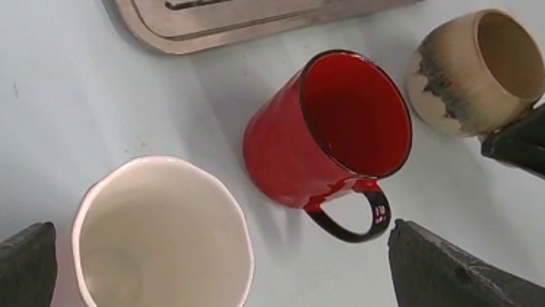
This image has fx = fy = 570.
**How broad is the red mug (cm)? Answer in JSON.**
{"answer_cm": 9.1}

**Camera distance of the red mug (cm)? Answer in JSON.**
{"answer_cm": 34.0}

